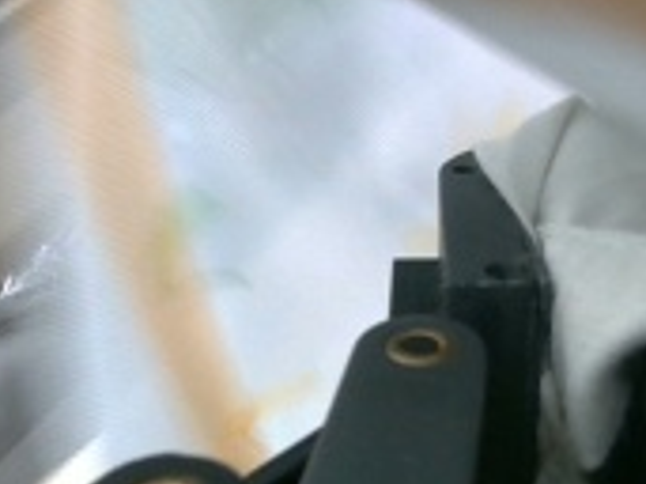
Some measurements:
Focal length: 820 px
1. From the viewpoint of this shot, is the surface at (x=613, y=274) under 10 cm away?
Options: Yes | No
Yes
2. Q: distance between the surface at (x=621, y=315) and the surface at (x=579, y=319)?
4 mm.
